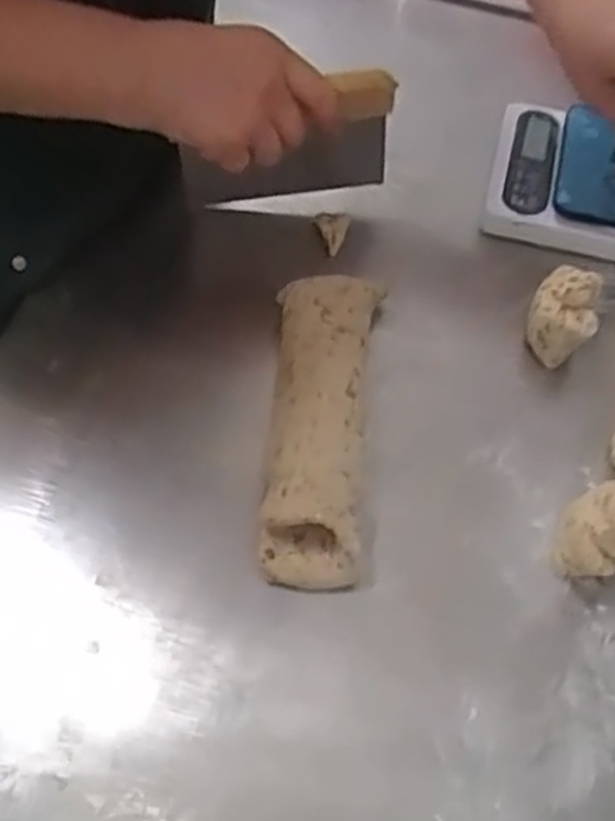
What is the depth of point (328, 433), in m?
0.517
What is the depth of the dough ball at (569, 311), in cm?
58.5
